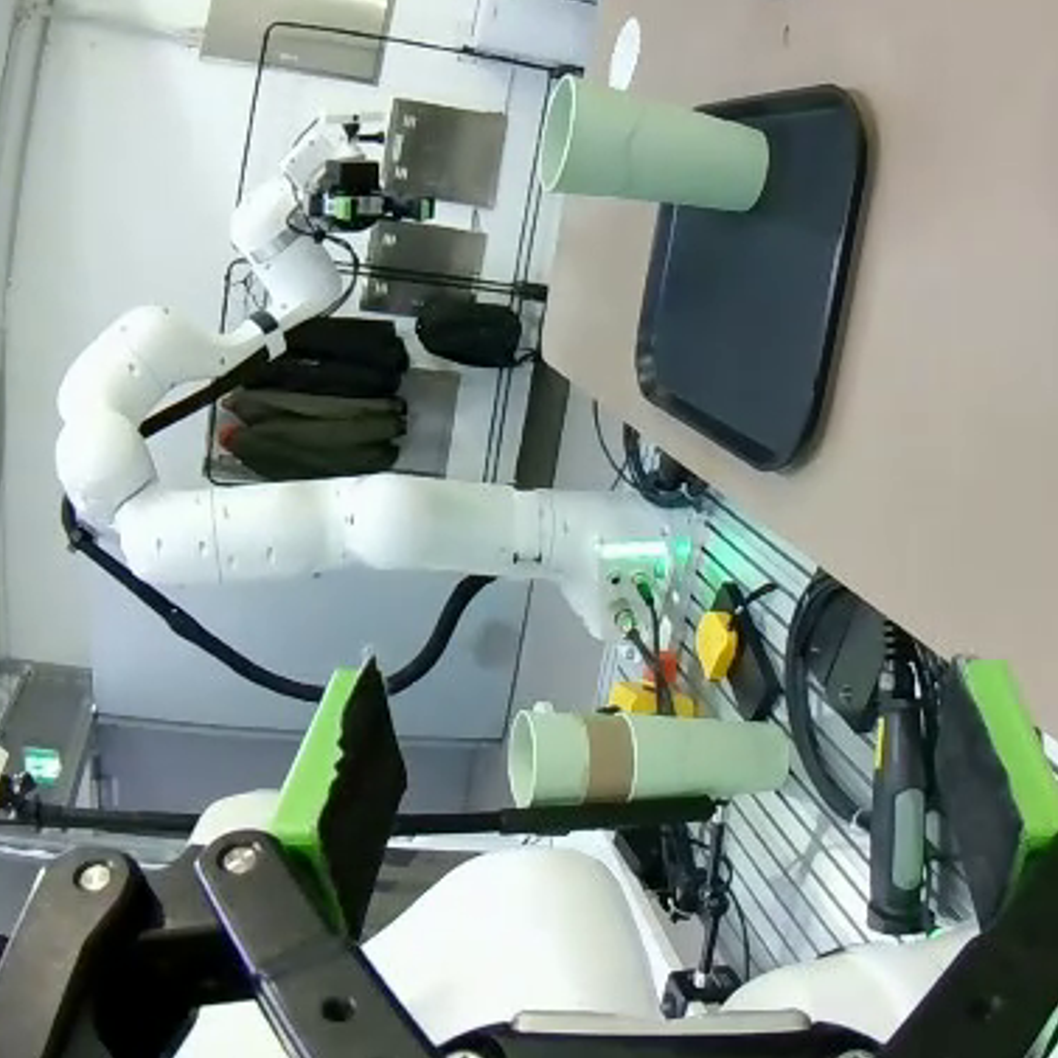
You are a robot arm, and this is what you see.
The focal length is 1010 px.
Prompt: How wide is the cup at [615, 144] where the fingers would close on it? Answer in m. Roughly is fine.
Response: about 0.07 m

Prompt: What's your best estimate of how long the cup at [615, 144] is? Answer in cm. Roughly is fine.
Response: about 17 cm

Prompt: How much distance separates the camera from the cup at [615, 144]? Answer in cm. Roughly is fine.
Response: about 69 cm

